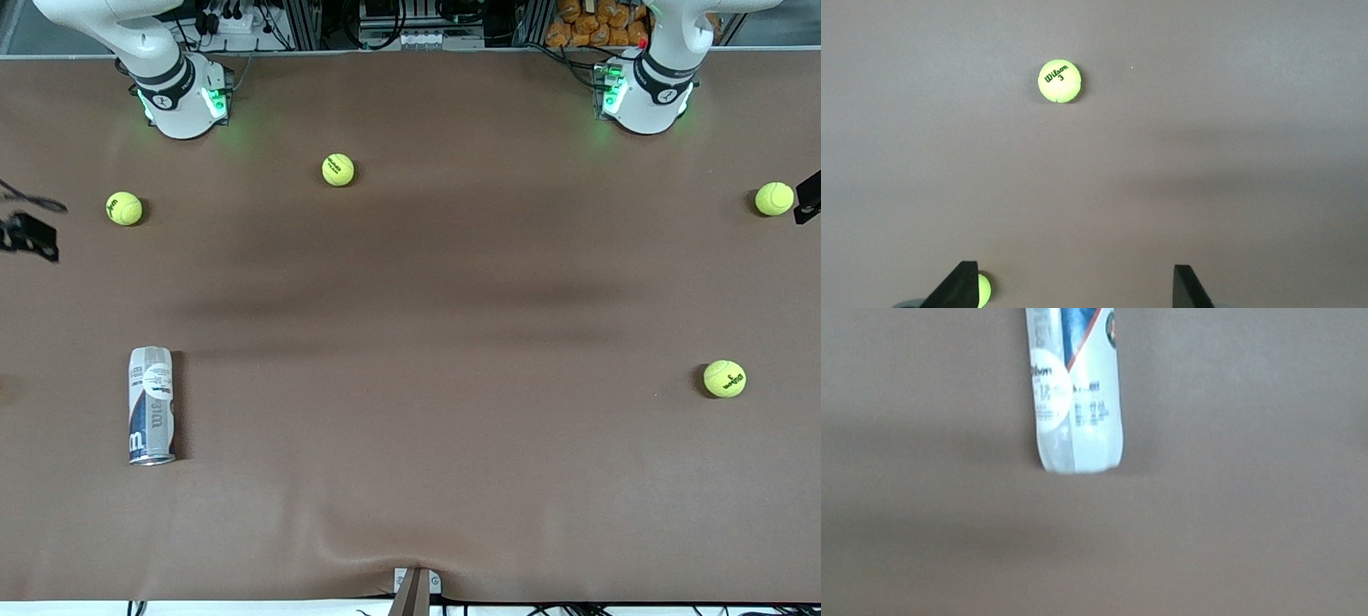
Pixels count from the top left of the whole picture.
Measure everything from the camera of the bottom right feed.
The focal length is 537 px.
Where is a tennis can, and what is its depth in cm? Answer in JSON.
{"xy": [1073, 336], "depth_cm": 42.6}
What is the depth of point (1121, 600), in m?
0.548
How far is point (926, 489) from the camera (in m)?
0.518
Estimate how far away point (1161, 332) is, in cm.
49.3
